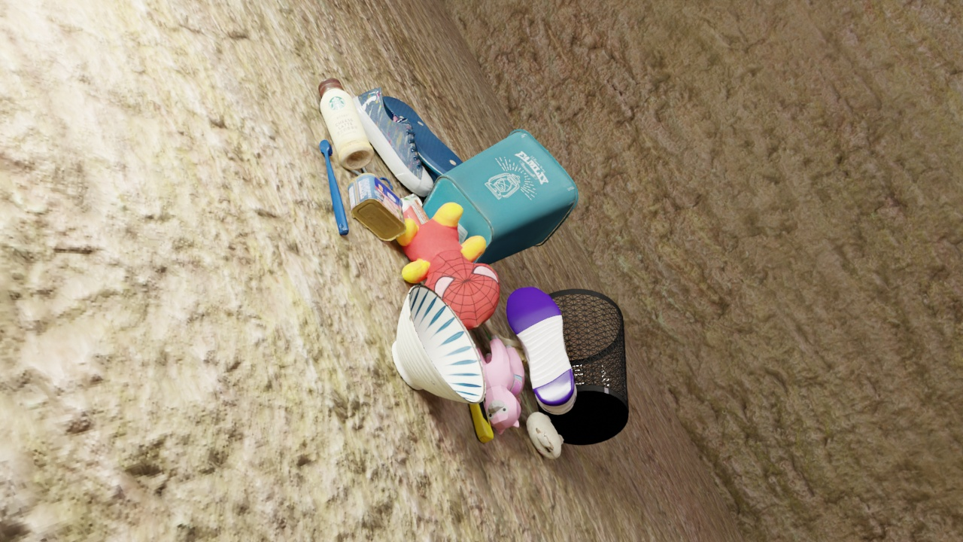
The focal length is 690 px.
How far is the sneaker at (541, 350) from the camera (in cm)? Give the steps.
Edge pixels: (522, 287), (567, 412)
Physical span parallel to the image plane ≈ 23.4 cm
Span in pixels = √((567 − 522)² + (412 − 287)²) = 133 px
Depth = focal length × physical span / span in pixels = 690 × 23.4 / 133 = 121.4 cm
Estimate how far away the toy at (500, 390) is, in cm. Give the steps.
Edge pixels: (496, 337), (502, 432)
Physical span parallel to the image plane ≈ 15.6 cm
Span in pixels = √((502 − 496)² + (432 − 337)²) = 95 px
Depth = focal length × physical span / span in pixels = 690 × 15.6 / 95 = 113.3 cm
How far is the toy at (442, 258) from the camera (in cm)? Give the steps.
Edge pixels: (460, 205), (461, 321)
Physical span parallel to the image plane ≈ 18.7 cm
Span in pixels = √((461 − 460)² + (321 − 205)²) = 116 px
Depth = focal length × physical span / span in pixels = 690 × 18.7 / 116 = 111.2 cm
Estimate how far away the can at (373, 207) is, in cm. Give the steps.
Edge pixels: (354, 177), (399, 236)
Physical span parallel to the image plane ≈ 11.3 cm
Span in pixels = √((399 − 354)² + (236 − 177)²) = 74 px
Depth = focal length × physical span / span in pixels = 690 × 11.3 / 74 = 105.4 cm
